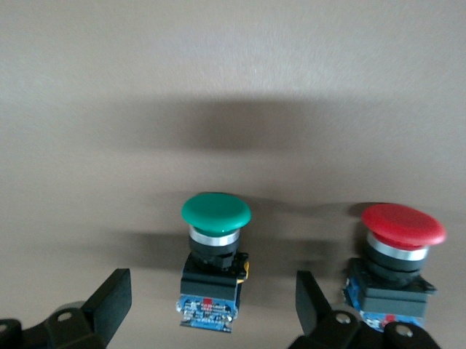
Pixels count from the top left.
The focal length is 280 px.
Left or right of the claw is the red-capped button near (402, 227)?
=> right
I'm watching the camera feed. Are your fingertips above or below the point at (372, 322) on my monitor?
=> above
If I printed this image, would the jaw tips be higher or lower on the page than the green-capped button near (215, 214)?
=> lower
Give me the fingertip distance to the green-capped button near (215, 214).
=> approximately 4.0 centimetres
